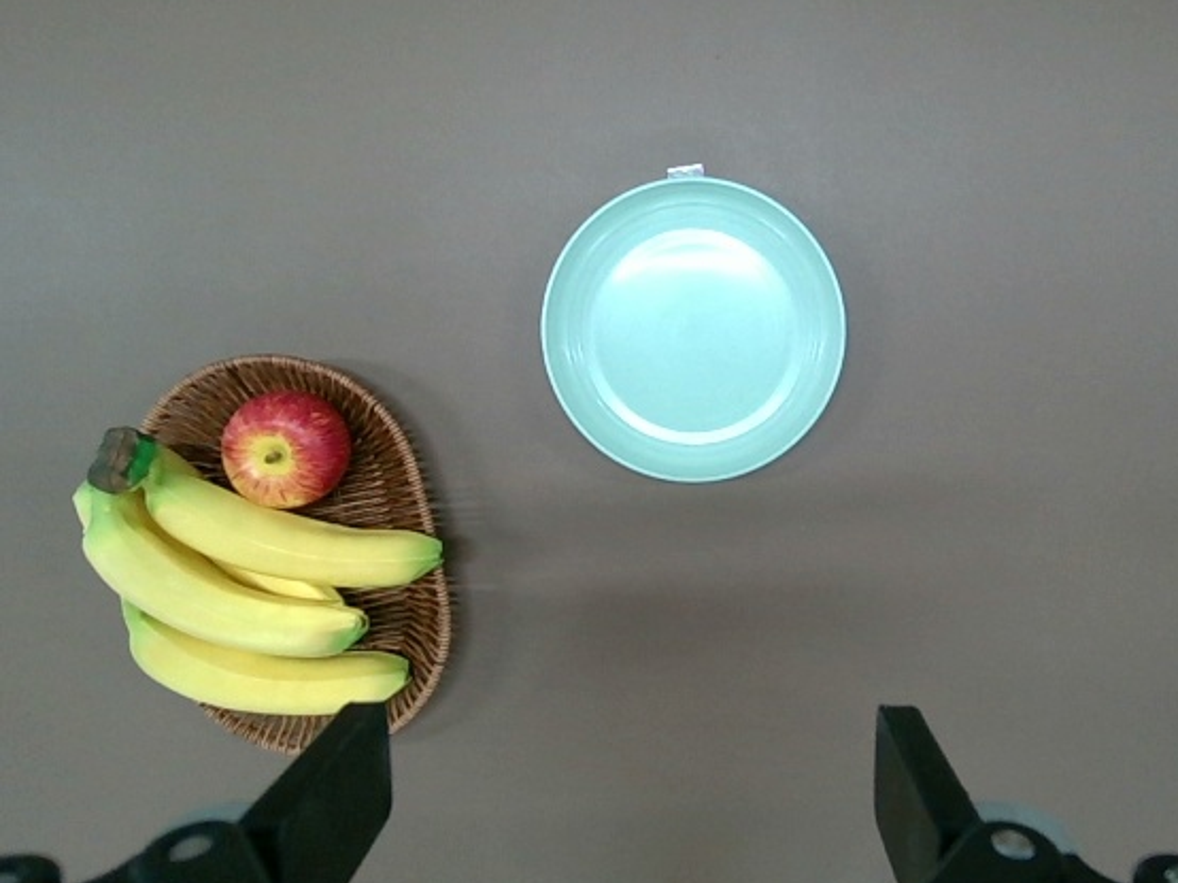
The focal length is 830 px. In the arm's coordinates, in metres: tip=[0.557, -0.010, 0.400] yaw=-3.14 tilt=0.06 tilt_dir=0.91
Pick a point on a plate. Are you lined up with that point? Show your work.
Plate: at (692, 328)
Spot straight below the gripper: (694, 423)
Error right in the image ≈ -0.001 m
Error up in the image ≈ 0.063 m
Image right, in the arm's axes = (cos(yaw), sin(yaw)) = (cos(-3.14), sin(-3.14)) = (-1.000, -0.002)
Image up, in the arm's axes = (-sin(yaw), cos(yaw)) = (0.002, -1.000)
Move = error right * image right + error up * image up = -0.001 * (-1.000, -0.002) + 0.063 * (0.002, -1.000) = (0.001, -0.063) m
New position = tip + move = (0.557, -0.010) + (0.001, -0.063) = (0.558, -0.073) m
Length of the move = sqrt(0.001^2 + (-0.063)^2) = 0.063 m
Lined up (within 0.02 m)? 0.063 >= 0.02, so no
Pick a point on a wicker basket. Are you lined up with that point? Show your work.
Wicker basket: at (379, 492)
Spot straight below the gripper: (694, 423)
Error right in the image ≈ -0.215 m
Error up in the image ≈ -0.044 m
Image right, in the arm's axes = (cos(yaw), sin(yaw)) = (cos(-3.14), sin(-3.14)) = (-1.000, -0.002)
Image up, in the arm's axes = (-sin(yaw), cos(yaw)) = (0.002, -1.000)
Move = error right * image right + error up * image up = -0.215 * (-1.000, -0.002) + (-0.044) * (0.002, -1.000) = (0.215, 0.044) m
New position = tip + move = (0.557, -0.010) + (0.215, 0.044) = (0.772, 0.034) m
Length of the move = sqrt(0.215^2 + 0.044^2) = 0.219 m
Lined up (within 0.02 m)? 0.219 >= 0.02, so no
